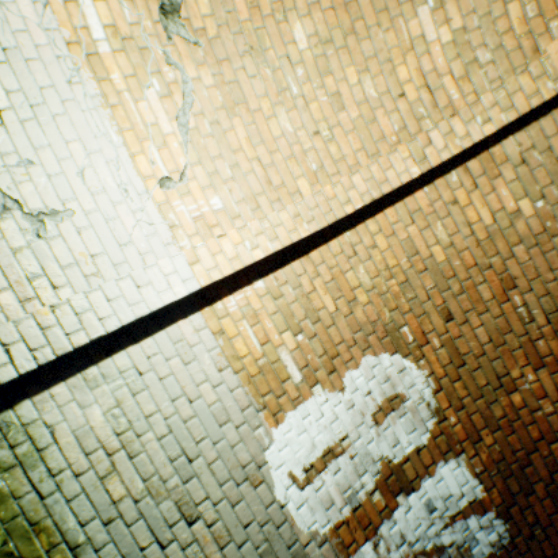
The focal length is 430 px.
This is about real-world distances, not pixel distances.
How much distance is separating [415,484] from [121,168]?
3.23m

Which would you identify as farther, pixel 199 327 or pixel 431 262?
pixel 431 262

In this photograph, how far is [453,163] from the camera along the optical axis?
11.5ft

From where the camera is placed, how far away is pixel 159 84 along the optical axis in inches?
125

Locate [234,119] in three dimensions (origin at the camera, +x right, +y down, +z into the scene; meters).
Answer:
(-0.34, -1.22, 3.43)

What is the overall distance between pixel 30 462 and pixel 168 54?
9.20 ft

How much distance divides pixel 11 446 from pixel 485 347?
340 centimetres

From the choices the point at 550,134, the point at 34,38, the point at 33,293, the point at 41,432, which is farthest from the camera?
the point at 550,134

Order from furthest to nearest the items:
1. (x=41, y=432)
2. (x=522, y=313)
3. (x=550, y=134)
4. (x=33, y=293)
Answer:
(x=522, y=313) > (x=550, y=134) > (x=33, y=293) > (x=41, y=432)

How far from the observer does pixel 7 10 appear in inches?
106

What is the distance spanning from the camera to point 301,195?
3533mm

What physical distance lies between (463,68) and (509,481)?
3.38m

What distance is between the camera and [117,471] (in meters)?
2.46

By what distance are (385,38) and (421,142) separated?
2.94 feet

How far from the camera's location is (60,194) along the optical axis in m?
2.74

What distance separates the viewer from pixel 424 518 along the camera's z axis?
10.9 feet

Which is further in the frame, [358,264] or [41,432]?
[358,264]

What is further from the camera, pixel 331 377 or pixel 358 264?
pixel 358 264

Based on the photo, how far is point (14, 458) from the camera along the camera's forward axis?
2.26m

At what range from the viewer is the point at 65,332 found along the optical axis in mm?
2362

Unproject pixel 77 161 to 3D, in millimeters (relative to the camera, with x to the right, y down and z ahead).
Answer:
(-1268, -734, 2823)

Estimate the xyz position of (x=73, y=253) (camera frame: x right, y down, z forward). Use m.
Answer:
(-1.25, -0.15, 2.69)

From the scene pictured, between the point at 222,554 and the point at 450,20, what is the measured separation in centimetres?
407
